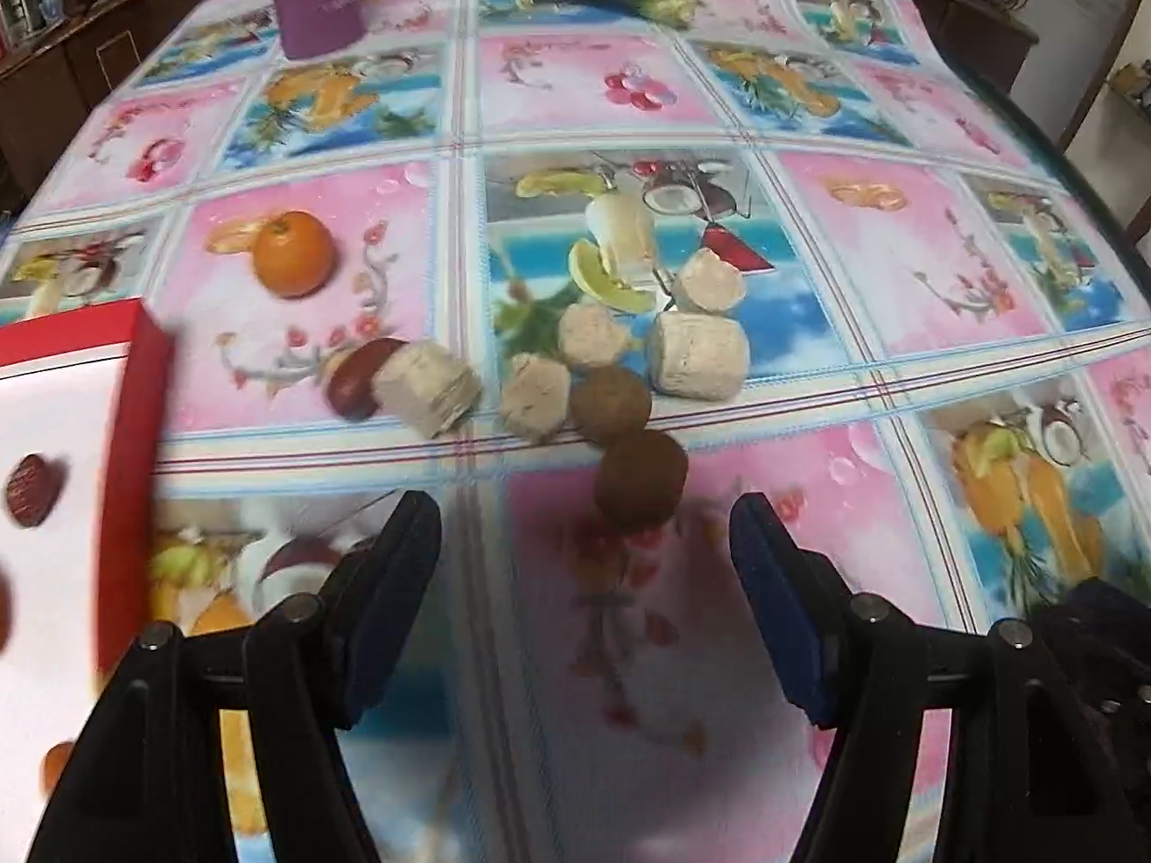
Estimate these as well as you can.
[request] How wide is the round brown fruit @ [642, 476], for grasping purposes, in mm? Number only.
[reply] 22
[request] How much distance separates the camera from the round brown fruit @ [642, 476], in mm? Number only.
[reply] 131
